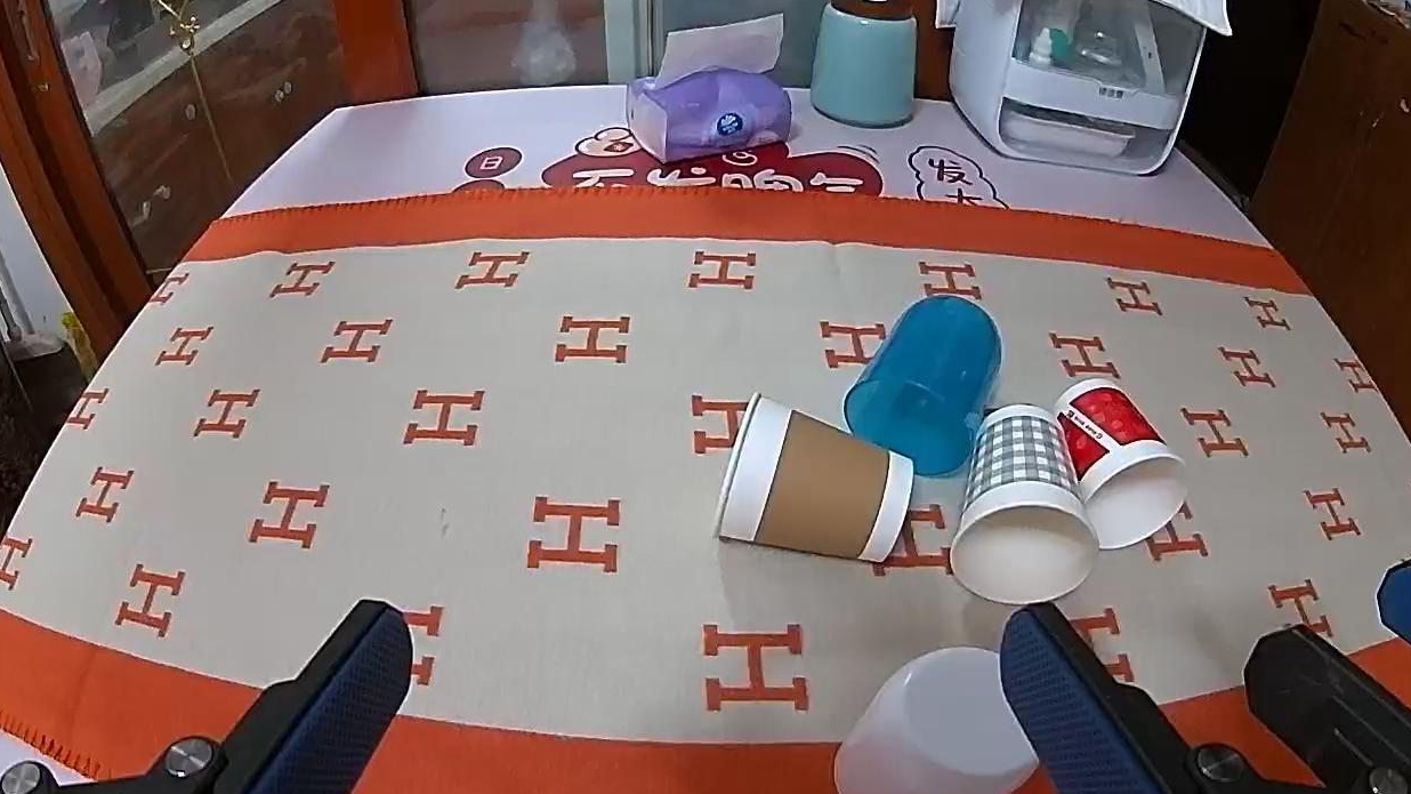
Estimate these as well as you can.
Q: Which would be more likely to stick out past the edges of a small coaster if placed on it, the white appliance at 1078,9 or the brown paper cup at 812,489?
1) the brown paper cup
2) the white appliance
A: 2
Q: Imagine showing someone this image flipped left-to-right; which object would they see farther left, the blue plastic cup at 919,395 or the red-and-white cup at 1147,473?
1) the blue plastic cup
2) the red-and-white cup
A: 2
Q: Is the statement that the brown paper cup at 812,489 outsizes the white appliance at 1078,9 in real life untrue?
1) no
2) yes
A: 2
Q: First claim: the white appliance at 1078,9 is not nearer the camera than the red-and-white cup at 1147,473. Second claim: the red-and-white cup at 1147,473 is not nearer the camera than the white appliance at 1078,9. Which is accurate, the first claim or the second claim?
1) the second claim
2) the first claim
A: 2
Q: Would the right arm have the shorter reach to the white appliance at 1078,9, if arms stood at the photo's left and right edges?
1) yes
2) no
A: 1
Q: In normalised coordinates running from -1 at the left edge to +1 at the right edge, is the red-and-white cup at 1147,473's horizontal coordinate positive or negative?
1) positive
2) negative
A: 1
